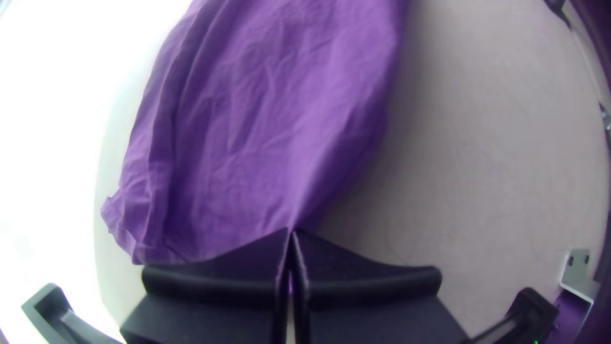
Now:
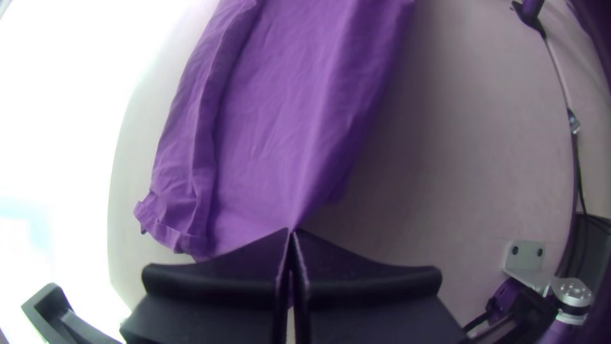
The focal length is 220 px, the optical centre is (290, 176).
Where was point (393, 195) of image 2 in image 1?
[464, 210]
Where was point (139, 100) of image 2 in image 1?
[122, 97]
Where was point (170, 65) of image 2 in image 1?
[155, 54]
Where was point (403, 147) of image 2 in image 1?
[473, 143]
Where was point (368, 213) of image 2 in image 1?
[434, 237]
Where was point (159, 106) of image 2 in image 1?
[141, 100]
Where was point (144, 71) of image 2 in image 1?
[128, 64]
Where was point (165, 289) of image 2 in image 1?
on the gripper
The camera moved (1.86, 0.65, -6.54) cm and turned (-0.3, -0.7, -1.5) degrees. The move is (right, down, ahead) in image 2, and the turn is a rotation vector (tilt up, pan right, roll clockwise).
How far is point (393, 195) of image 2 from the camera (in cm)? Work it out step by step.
Match in image 1: (464, 210)
Lens distortion: too large to triangulate
Estimated depth ~ 15.9 cm
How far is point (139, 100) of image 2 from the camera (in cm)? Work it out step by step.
Match in image 1: (122, 97)
Lens distortion: too large to triangulate
Estimated depth ~ 35.2 cm
